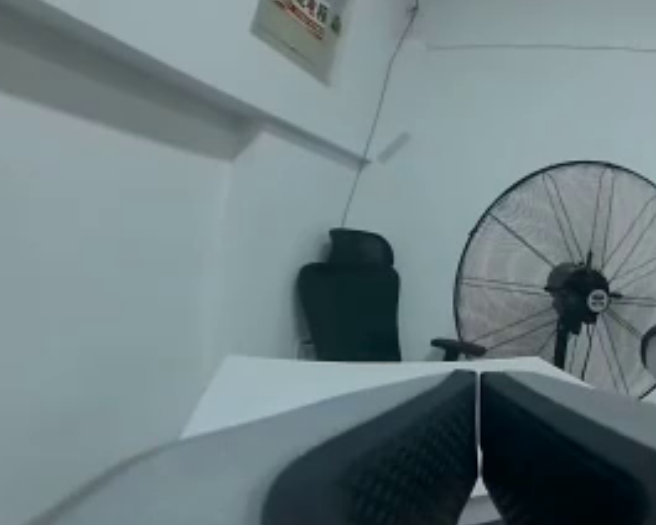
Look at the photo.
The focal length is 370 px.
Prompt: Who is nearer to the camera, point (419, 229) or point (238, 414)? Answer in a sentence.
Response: Point (238, 414) is closest.

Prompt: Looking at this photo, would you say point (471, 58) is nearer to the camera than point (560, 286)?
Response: Nope.

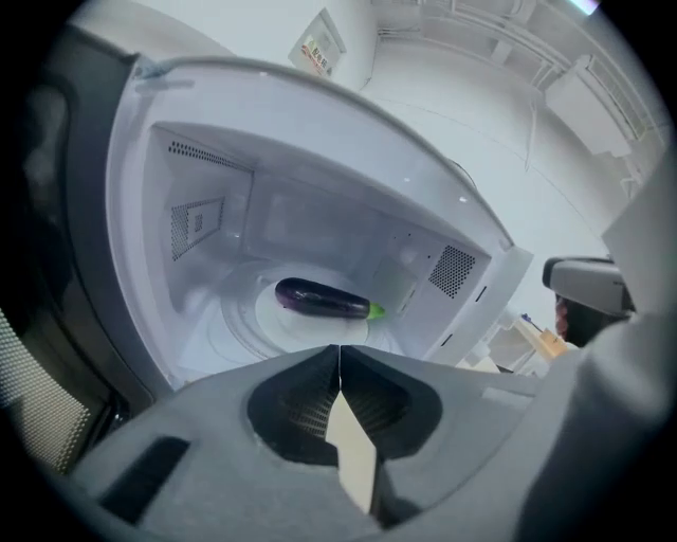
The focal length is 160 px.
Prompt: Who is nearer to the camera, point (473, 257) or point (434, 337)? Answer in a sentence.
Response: Point (473, 257) is closest.

